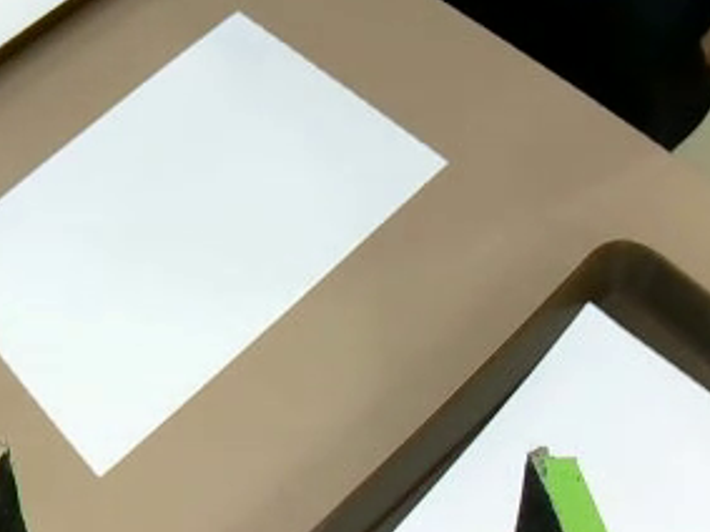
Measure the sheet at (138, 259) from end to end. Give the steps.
Physical size ≈ 29.3 cm
Edge pixels: (13, 369), (340, 84)
Size in the image = √((340 - 13)² + (369 - 84)²) = 434 px
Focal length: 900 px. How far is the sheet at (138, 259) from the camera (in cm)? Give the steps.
Distance = focal length · physical size / size in the image = 900 · 29.3 / 434 = 60.8 cm
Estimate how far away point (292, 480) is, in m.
0.488
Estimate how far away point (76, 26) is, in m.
0.699
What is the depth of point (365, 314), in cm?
53.4
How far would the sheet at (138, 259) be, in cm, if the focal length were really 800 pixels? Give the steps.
Distance = focal length · physical size / size in the image = 800 · 29.3 / 434 = 54.0 cm
